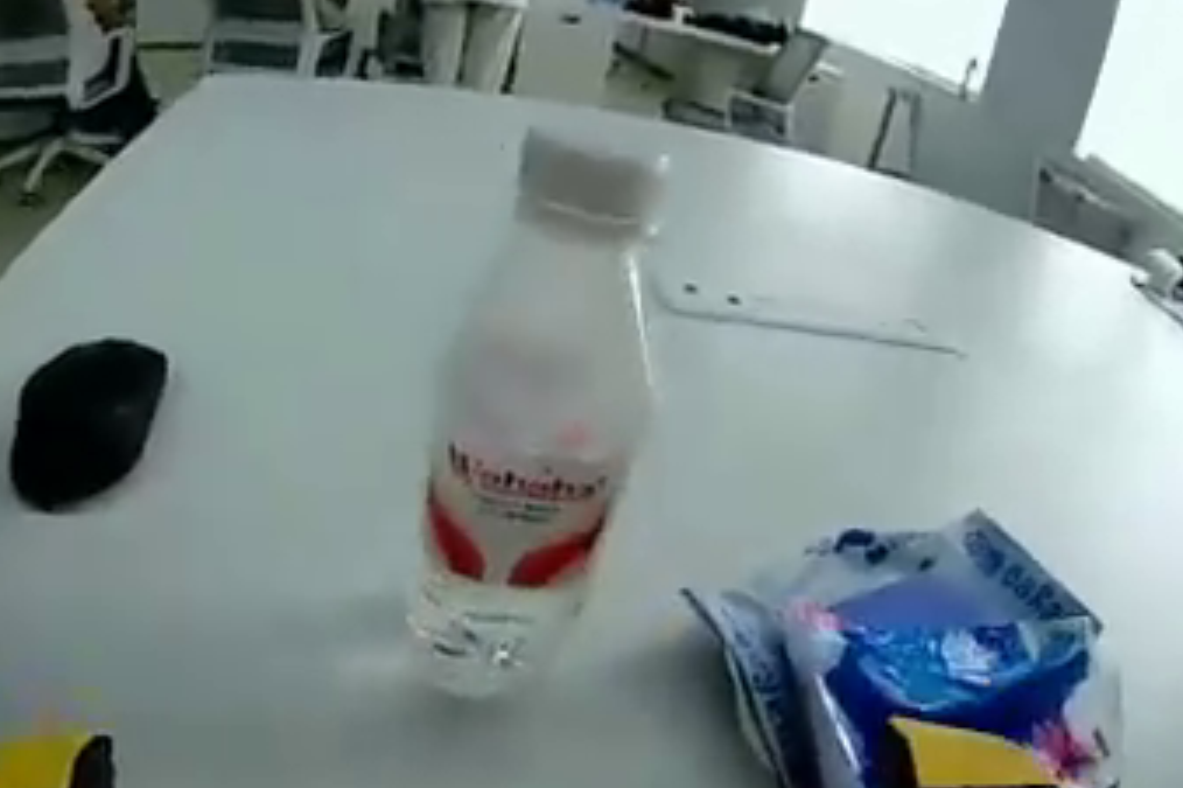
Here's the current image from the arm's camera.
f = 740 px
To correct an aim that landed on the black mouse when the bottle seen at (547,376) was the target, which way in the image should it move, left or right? Right
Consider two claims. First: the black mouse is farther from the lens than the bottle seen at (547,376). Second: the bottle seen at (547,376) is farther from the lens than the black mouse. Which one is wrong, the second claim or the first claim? The second claim
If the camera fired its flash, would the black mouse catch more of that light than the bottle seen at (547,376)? No
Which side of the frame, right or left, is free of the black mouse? Right
